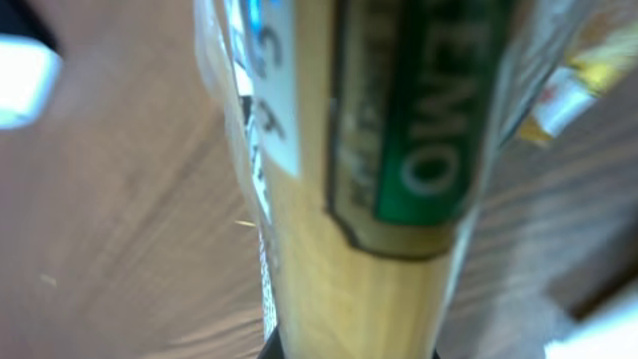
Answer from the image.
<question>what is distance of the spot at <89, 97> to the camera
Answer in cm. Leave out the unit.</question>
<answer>30</answer>
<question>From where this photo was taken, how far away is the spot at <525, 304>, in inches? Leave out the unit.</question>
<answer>8</answer>
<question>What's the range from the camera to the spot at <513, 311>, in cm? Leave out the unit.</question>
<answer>20</answer>
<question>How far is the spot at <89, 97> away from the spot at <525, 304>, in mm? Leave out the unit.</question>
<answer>298</answer>
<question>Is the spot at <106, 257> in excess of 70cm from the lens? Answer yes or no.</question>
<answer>no</answer>
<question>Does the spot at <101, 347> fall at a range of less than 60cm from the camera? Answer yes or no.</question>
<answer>yes</answer>
